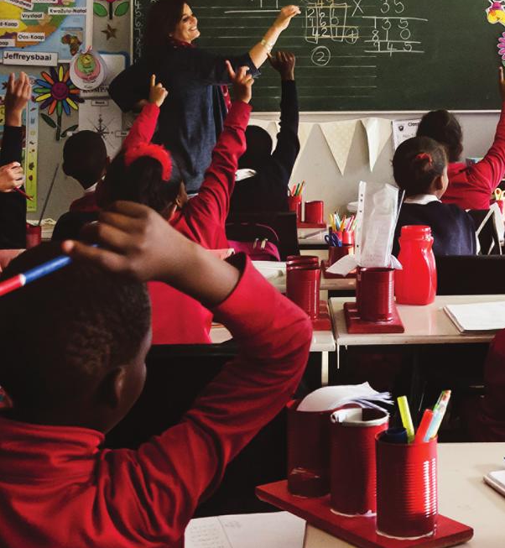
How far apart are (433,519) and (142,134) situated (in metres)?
2.79

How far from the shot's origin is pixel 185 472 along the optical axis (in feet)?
3.37

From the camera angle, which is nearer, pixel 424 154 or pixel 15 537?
pixel 15 537

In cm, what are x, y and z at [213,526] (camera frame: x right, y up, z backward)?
(-6, -36, -142)

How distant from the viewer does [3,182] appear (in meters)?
3.60

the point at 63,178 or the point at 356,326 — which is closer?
the point at 356,326

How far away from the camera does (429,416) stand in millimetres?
1257

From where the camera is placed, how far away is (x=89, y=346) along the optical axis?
3.23 feet

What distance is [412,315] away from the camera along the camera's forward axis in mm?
2766

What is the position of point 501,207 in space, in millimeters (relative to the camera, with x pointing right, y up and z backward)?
(1139, 303, -4398)

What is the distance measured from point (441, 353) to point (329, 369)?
1.37 ft

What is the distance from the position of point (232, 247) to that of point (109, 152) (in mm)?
2581

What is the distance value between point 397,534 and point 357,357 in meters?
1.77

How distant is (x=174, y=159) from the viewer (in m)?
4.80

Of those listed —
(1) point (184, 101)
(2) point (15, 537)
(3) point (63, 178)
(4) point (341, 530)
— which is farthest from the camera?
(3) point (63, 178)

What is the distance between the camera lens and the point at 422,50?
5.47 m

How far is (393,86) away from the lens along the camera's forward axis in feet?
18.0

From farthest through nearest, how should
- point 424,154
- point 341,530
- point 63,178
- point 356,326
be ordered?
point 63,178 > point 424,154 > point 356,326 > point 341,530

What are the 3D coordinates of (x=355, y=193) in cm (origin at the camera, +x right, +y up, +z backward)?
(60, 47, -569)

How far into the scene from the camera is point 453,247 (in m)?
3.27

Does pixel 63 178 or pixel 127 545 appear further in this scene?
pixel 63 178

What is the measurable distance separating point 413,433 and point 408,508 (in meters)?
0.09

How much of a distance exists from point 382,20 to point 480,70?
2.06 ft
